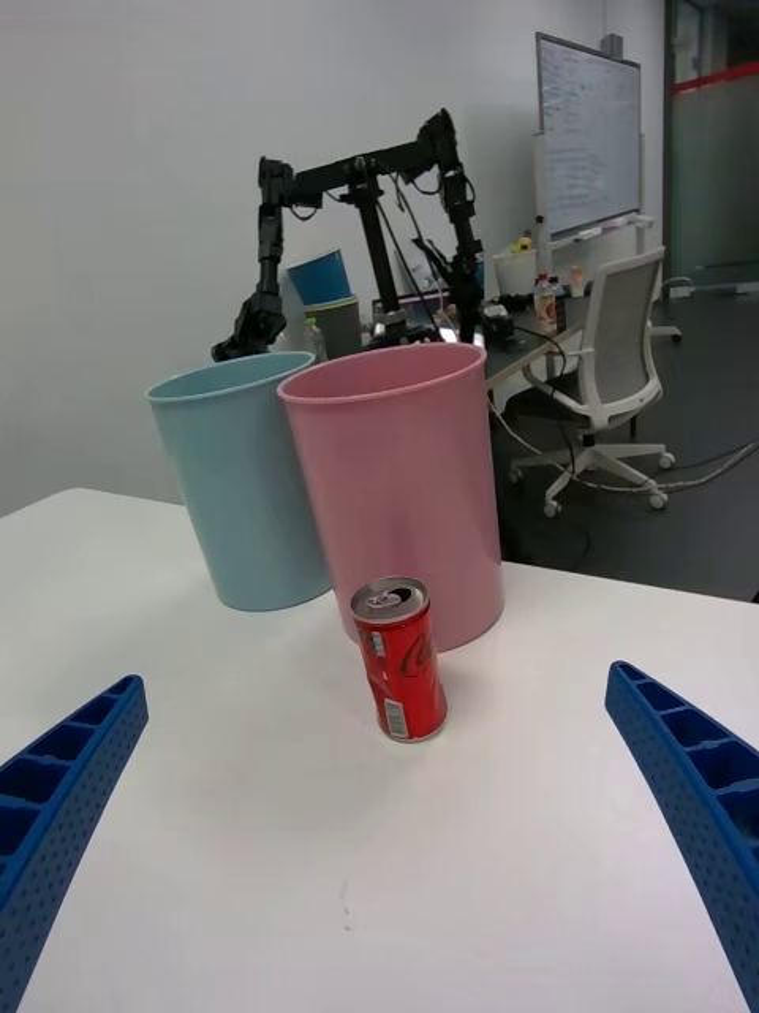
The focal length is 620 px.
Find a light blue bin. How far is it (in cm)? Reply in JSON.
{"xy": [236, 459], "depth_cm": 54.4}
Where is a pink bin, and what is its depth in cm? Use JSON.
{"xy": [404, 462], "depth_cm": 43.8}
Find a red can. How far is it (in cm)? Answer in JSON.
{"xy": [394, 627], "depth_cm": 38.4}
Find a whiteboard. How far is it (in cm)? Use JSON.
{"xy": [589, 114], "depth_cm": 350.8}
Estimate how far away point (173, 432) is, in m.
0.544
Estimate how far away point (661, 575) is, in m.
2.058
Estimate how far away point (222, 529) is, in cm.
58.0
